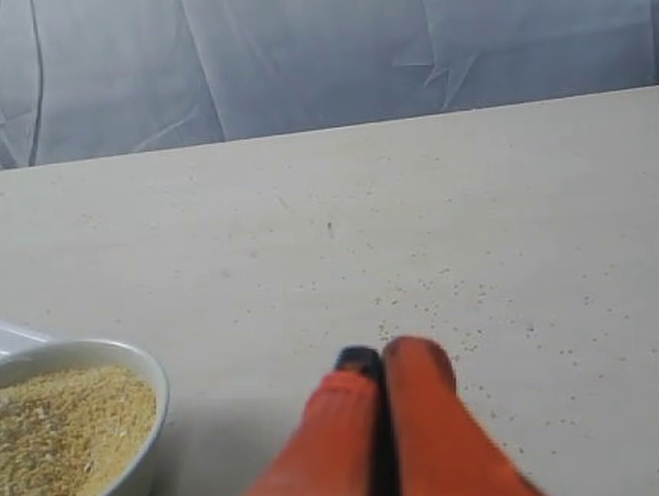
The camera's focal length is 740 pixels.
From where the picture was taken, pixel <162, 361> is about 44.8 cm away.
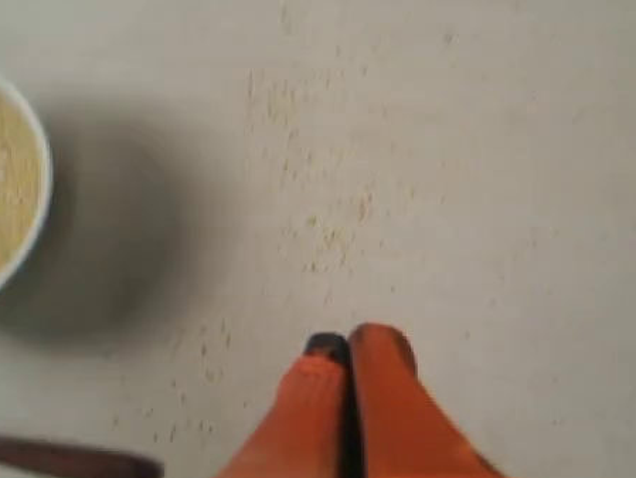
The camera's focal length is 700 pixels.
From where the picture was taken, pixel <255, 233> is about 32.8 cm away.
